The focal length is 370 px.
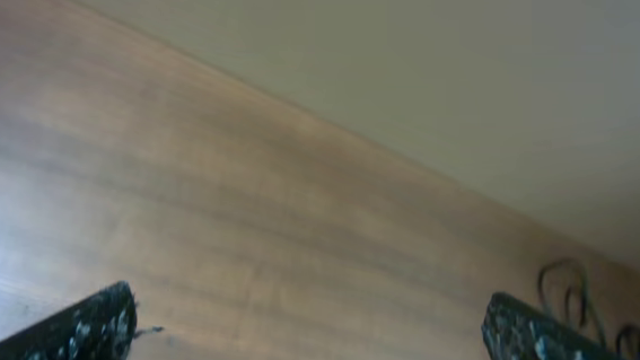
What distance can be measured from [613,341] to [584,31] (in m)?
0.59

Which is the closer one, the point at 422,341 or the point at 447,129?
the point at 422,341

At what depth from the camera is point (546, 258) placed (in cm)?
72.5

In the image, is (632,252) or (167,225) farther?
(632,252)

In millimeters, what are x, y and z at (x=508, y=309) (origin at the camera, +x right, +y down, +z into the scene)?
(45, 31, 87)

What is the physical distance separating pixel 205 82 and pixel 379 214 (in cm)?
33.5

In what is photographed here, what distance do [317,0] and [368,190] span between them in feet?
0.95

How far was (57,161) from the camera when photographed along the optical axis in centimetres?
39.5

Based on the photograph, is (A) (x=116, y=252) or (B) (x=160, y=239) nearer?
(A) (x=116, y=252)

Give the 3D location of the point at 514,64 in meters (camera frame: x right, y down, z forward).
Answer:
(0.266, -0.158, 0.500)

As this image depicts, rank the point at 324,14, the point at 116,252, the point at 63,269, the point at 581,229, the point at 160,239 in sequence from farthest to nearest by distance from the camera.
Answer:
the point at 581,229, the point at 324,14, the point at 160,239, the point at 116,252, the point at 63,269

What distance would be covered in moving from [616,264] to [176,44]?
3.369ft

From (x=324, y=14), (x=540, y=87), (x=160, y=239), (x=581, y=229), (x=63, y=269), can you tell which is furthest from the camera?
(x=581, y=229)

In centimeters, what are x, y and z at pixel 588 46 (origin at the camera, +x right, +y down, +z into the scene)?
(34.4, -17.1, 46.6)

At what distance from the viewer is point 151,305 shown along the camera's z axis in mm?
371

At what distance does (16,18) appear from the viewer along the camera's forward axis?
457 mm

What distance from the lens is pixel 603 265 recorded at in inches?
31.88

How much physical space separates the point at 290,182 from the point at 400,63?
232 mm

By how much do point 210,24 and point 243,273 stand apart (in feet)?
1.14

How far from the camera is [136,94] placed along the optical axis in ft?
1.58

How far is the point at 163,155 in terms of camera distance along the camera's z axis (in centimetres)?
45.8

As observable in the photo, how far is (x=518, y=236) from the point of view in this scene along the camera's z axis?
0.72m

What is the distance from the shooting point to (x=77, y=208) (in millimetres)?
382
